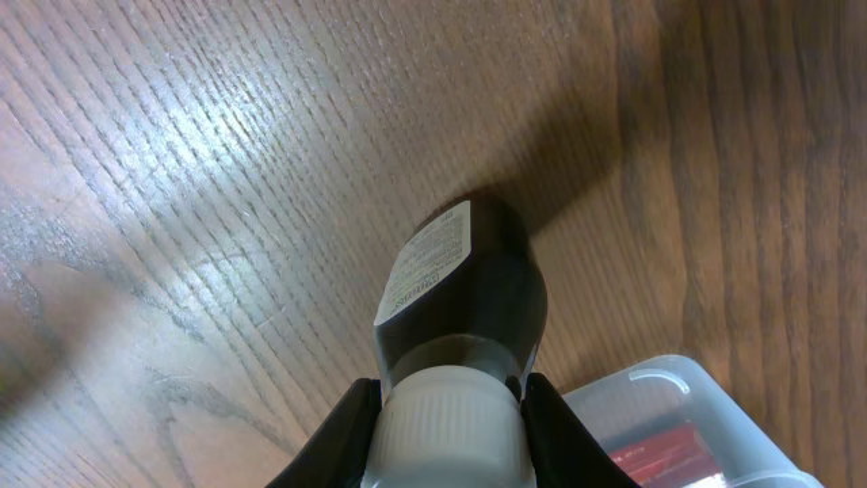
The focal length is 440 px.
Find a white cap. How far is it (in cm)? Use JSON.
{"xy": [450, 439], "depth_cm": 6.6}
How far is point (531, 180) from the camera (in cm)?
16.5
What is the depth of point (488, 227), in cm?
13.3
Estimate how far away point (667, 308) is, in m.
0.189
